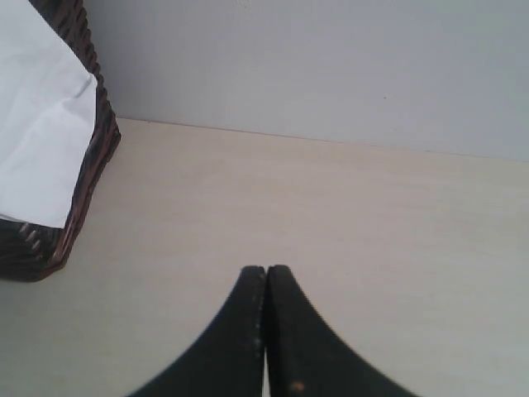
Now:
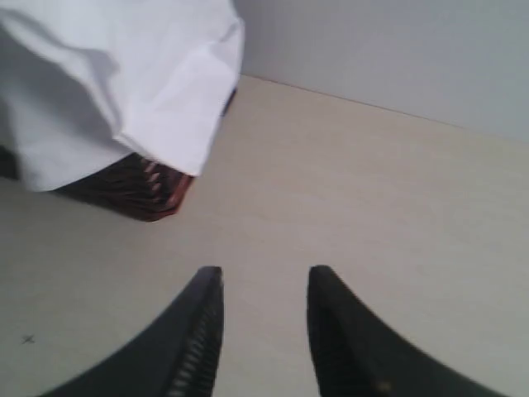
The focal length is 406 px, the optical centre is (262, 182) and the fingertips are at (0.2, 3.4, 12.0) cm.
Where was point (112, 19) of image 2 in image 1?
out of view
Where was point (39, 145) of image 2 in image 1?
out of view
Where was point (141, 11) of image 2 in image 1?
out of view
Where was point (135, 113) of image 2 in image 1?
out of view
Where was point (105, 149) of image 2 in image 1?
out of view
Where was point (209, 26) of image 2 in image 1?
[60, 84]
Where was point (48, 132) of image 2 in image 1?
out of view
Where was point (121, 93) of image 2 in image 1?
out of view
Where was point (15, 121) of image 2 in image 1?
out of view
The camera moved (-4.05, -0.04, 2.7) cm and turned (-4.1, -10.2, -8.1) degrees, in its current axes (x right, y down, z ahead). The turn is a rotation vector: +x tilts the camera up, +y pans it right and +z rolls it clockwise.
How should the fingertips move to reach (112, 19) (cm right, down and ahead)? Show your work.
Same point in image 1: out of view, so can't triangulate
Depth ≈ 19.2 cm
Right of the camera = (x - centre x) · depth / focal length = (112 - 262) · 19.2 / 406 = -7.1 cm
Down from the camera = (y - centre y) · depth / focal length = (19 - 182) · 19.2 / 406 = -7.7 cm
Offset = (right, down, depth) - fingertips = (-7.1, -7.7, 19.2) - (0.2, 3.4, 12.0) = (-7.3, -11.1, 7.2) cm
Between the fingers? no
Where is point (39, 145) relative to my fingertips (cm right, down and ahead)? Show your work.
Same point in image 1: out of view, so can't triangulate
Depth ≈ 22.6 cm
Right of the camera = (x - centre x) · depth / focal length = (39 - 262) · 22.6 / 406 = -12.4 cm
Down from the camera = (y - centre y) · depth / focal length = (145 - 182) · 22.6 / 406 = -2.1 cm
Offset = (right, down, depth) - fingertips = (-12.4, -2.1, 22.6) - (0.2, 3.4, 12.0) = (-12.6, -5.5, 10.6) cm
Between the fingers? no
